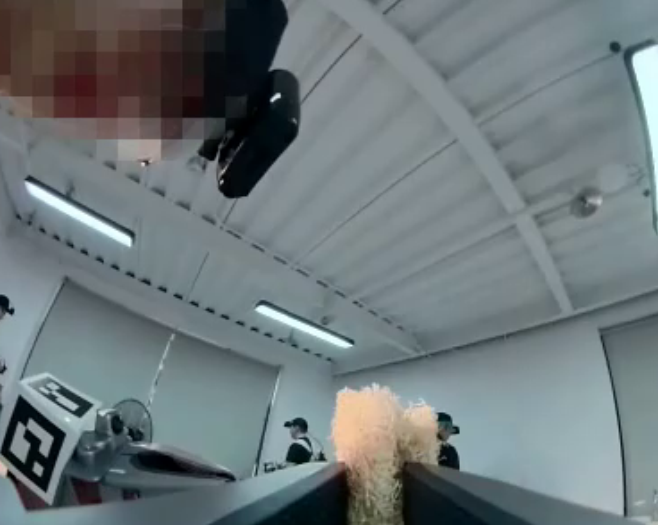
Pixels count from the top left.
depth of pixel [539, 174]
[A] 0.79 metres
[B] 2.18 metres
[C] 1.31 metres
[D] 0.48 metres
[C] 1.31 metres
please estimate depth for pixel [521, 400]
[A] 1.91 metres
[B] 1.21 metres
[A] 1.91 metres
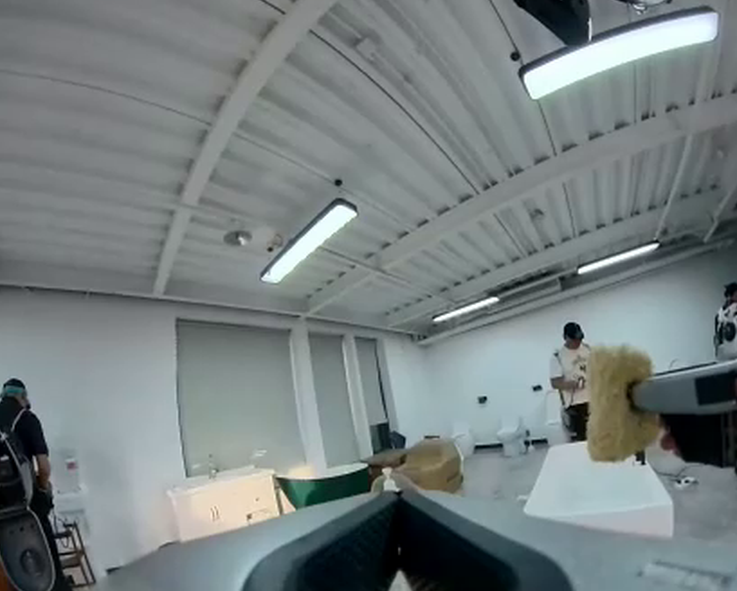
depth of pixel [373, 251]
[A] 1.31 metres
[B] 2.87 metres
[B] 2.87 metres
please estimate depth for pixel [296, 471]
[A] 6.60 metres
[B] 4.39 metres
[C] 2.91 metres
[C] 2.91 metres
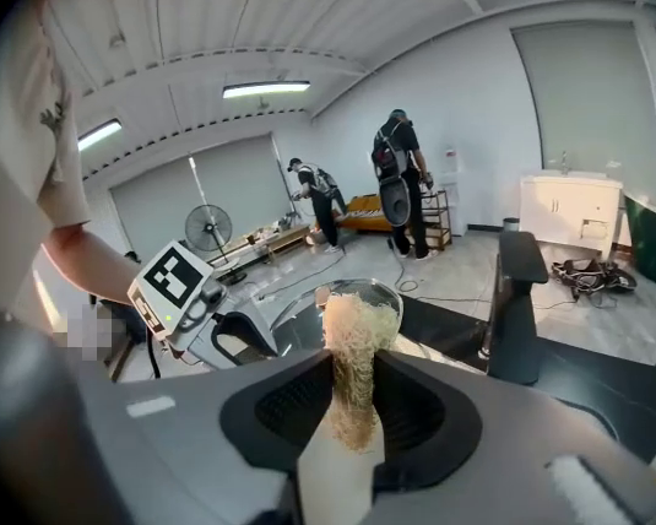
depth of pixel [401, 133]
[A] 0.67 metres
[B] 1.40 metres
[B] 1.40 metres
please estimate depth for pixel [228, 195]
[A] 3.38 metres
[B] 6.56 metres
[A] 3.38 metres
